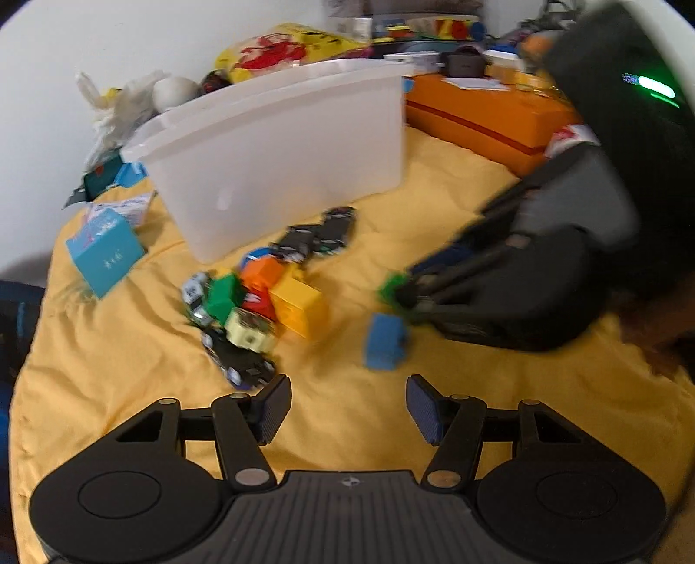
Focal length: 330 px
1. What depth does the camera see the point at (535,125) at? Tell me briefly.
About 26.9 cm from the camera.
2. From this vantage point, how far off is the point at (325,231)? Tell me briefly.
27.9 cm.
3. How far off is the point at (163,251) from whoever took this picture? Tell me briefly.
Around 31.5 cm.
